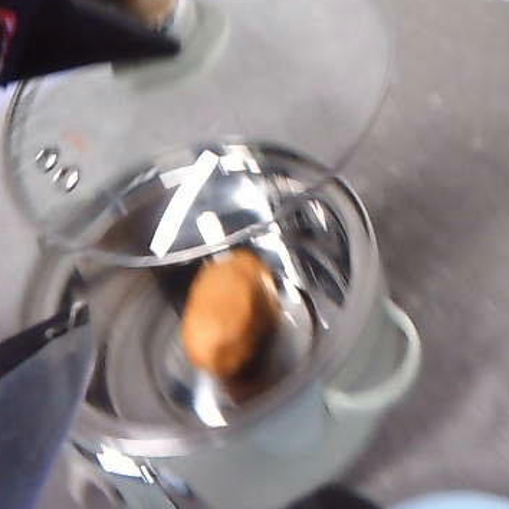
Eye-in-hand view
Direction to move the gripper sideways, toward the open steamer near [285, 430]: left.
The correct sideways move for the gripper to line up with the orange-brown potato near [227, 311] is to the left.
